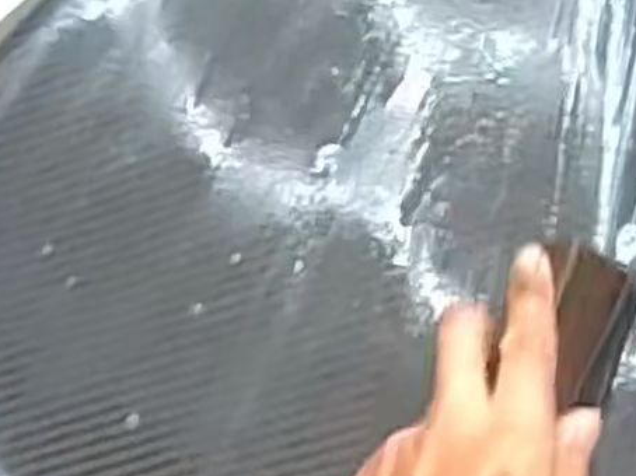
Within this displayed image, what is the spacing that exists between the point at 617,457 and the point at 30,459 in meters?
0.241

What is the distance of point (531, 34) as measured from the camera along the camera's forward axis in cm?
49.1

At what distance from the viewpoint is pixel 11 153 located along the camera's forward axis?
0.498 metres

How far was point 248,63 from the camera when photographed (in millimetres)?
493

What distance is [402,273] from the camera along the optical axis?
46.4cm

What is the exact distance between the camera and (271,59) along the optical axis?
0.492m

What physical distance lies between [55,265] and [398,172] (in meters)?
0.158

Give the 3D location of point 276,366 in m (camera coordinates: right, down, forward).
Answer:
(-0.018, 0.054, 0.462)

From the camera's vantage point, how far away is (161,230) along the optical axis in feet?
1.587

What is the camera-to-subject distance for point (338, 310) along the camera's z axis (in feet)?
1.523

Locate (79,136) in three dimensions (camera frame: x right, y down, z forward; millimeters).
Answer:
(-110, -47, 497)

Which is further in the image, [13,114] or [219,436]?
[13,114]

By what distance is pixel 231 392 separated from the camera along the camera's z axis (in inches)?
18.15

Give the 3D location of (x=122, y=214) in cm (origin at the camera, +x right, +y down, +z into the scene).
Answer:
(-8.8, -1.0, 48.7)

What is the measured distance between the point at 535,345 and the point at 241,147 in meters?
0.163

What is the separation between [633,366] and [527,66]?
136 millimetres

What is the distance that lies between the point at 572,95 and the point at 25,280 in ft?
0.837

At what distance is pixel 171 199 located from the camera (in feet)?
1.596

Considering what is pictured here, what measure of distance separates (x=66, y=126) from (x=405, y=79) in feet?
0.516
